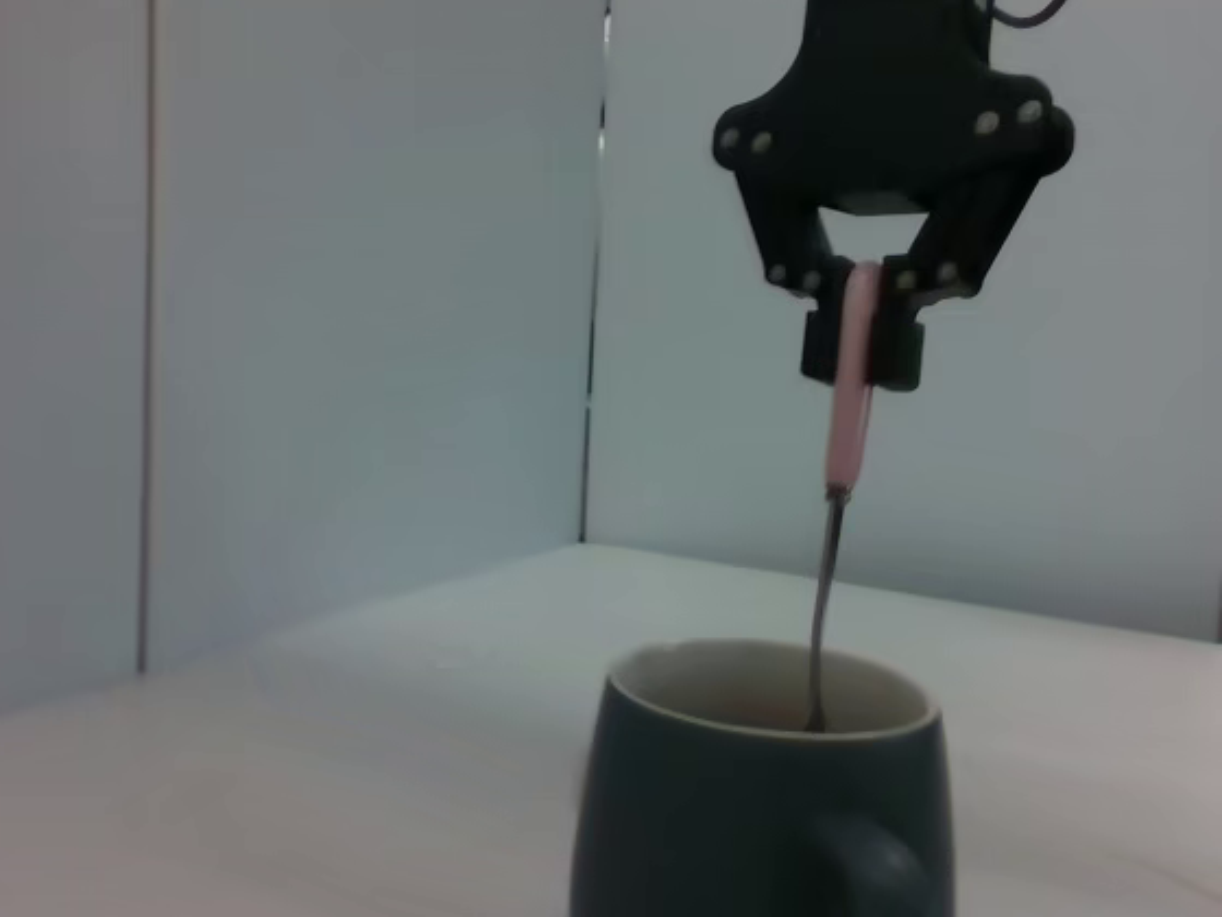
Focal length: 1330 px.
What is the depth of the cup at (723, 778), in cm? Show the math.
Actual size: about 8.3 cm
Opposite edges: (585, 778), (945, 778)
Size in pixels = 945 - 585 = 360 px
Depth = focal length * actual size / size in pixels = 1330 * 8.3 / 360 = 30.7 cm
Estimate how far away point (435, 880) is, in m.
0.419
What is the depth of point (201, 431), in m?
0.637
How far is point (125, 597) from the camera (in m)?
0.609
